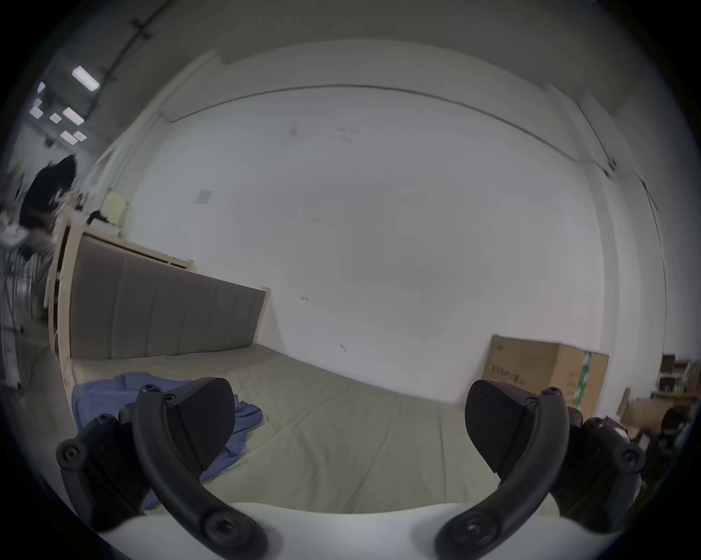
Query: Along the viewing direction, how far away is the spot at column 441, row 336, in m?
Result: The depth is 1.168m.
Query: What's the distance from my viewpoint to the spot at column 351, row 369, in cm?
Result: About 119.8cm.
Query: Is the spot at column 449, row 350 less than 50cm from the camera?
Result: no
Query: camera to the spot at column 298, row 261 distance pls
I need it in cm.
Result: Its depth is about 135.2cm.
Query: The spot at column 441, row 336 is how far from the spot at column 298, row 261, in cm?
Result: That's roughly 103.8cm.
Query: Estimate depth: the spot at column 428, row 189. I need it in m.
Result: Depth: 1.329m.
